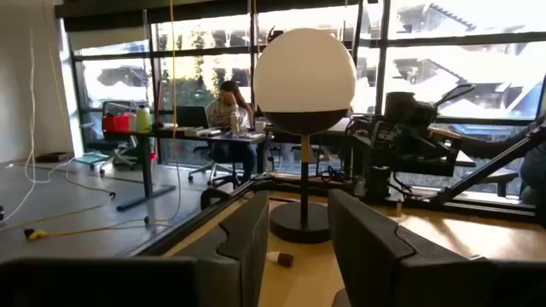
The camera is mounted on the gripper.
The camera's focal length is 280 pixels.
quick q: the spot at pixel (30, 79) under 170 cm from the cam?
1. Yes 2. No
2. No
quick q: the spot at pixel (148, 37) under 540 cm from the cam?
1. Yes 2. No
1. Yes
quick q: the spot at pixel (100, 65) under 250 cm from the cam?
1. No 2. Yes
1. No
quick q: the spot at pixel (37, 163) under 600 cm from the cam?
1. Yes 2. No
1. Yes
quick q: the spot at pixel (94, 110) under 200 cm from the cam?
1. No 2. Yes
1. No
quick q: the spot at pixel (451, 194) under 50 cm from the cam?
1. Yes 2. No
2. No
